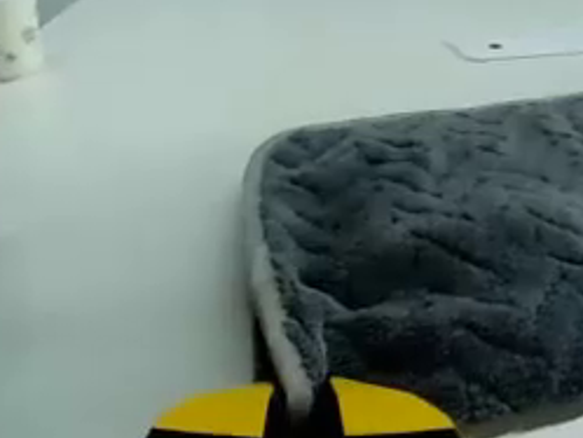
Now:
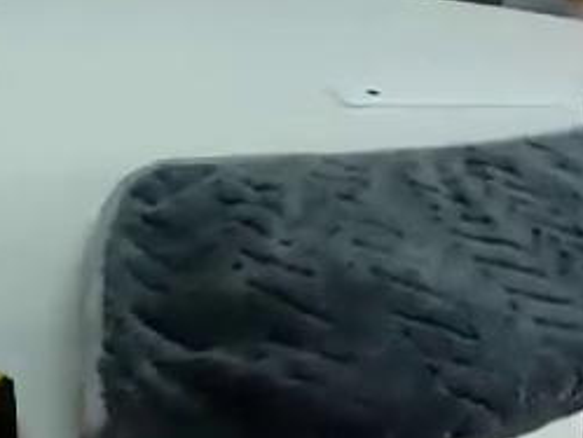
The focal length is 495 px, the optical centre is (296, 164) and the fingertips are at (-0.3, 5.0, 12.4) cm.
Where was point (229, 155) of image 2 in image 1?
[359, 118]
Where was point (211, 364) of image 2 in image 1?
[374, 321]
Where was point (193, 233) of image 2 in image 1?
[342, 193]
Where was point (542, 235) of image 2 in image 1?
out of view
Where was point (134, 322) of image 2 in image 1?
[300, 284]
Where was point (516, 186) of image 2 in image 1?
out of view
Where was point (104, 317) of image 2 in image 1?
[276, 281]
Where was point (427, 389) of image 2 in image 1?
out of view
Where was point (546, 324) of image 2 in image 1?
out of view
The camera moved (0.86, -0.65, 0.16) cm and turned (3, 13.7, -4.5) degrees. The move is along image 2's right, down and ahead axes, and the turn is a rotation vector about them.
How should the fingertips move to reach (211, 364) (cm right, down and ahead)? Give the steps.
Same point in image 1: (374, 321)
Lens distortion: too large to triangulate
Estimated depth ≈ 13.5 cm
Right of the camera ≈ -2.5 cm
Down from the camera ≈ 5.9 cm
Offset = (right, down, depth) − fingertips = (-2.5, 5.9, 13.5) − (-0.3, 5.0, 12.4) = (-2.2, 0.9, 1.1) cm
Between the fingers? maybe
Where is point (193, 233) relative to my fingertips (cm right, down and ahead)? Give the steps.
Same point in image 1: (342, 193)
Lens distortion: too large to triangulate
Estimated depth ≈ 19.0 cm
Right of the camera ≈ -4.1 cm
Down from the camera ≈ 2.7 cm
Offset = (right, down, depth) − fingertips = (-4.1, 2.7, 19.0) − (-0.3, 5.0, 12.4) = (-3.8, -2.3, 6.6) cm
Between the fingers? no
